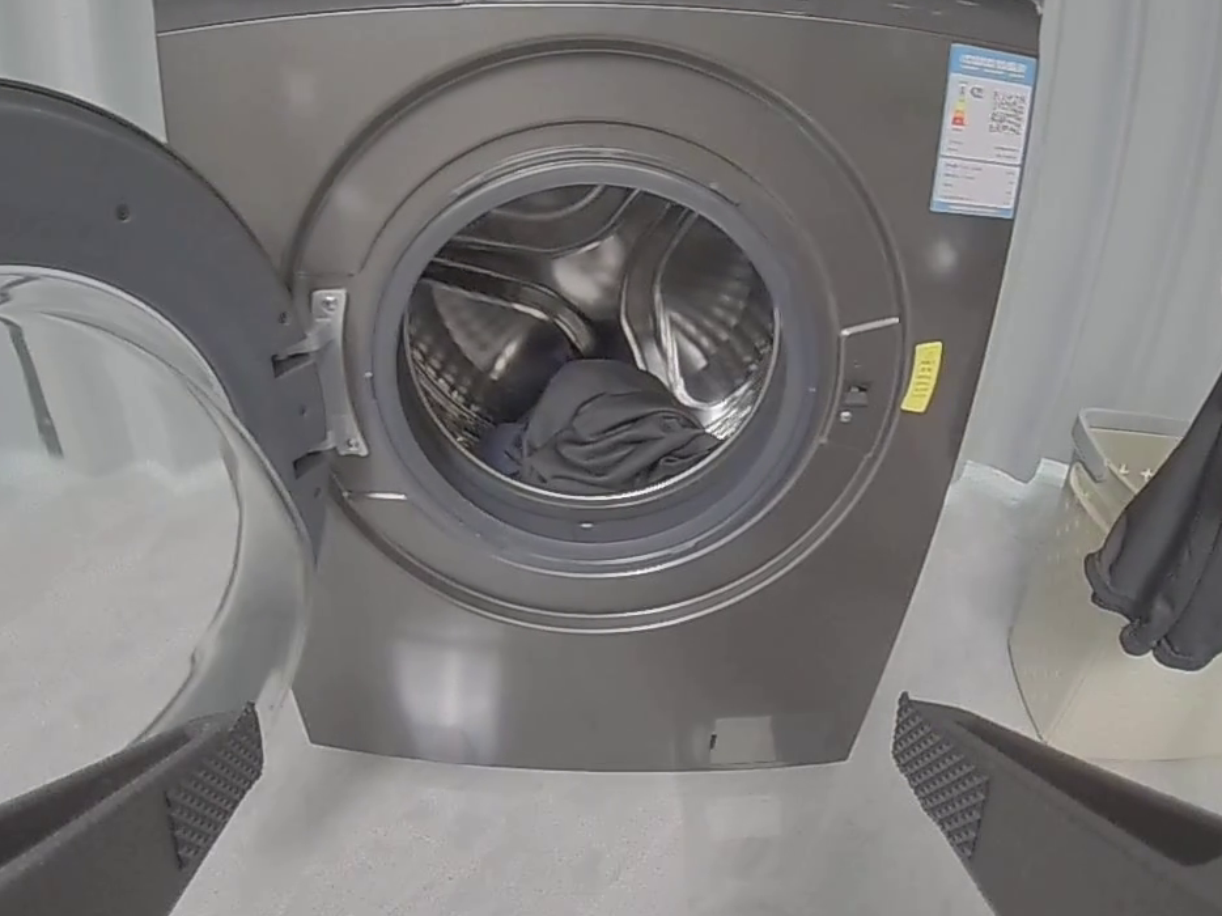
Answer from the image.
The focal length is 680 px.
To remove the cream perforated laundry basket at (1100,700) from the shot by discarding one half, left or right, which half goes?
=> Right.
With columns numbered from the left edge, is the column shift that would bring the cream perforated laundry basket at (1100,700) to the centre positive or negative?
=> Negative.
